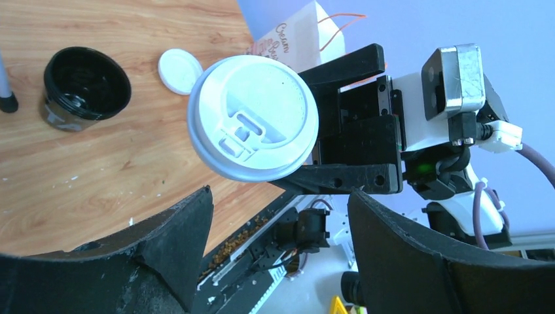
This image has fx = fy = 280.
<question>how far the black cup at pixel 87,84 from gripper fingers</question>
<answer>approximately 38.3 cm</answer>
